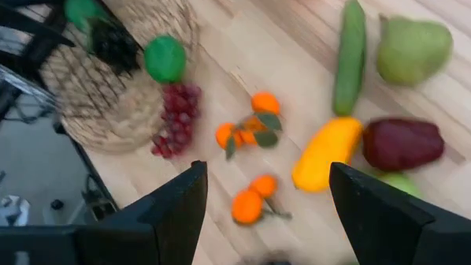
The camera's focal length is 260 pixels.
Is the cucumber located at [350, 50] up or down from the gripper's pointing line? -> up
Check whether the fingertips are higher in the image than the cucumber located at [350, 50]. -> no
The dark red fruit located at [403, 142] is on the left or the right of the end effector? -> right
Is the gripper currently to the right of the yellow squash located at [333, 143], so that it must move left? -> no
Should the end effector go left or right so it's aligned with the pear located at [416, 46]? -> right
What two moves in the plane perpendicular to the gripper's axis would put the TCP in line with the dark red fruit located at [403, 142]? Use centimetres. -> right by 16.4 cm, down by 5.9 cm
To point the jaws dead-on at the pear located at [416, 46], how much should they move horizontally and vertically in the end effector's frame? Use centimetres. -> right by 17.7 cm, up by 4.2 cm
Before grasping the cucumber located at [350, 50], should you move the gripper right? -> yes
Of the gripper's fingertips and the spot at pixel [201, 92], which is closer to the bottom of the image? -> the gripper's fingertips
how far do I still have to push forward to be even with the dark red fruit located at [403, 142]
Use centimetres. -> 16.6 cm
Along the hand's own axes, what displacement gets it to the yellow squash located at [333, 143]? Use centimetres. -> right by 9.7 cm, down by 7.5 cm, forward by 20.0 cm
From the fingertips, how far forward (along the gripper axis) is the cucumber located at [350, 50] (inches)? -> 10.2 in
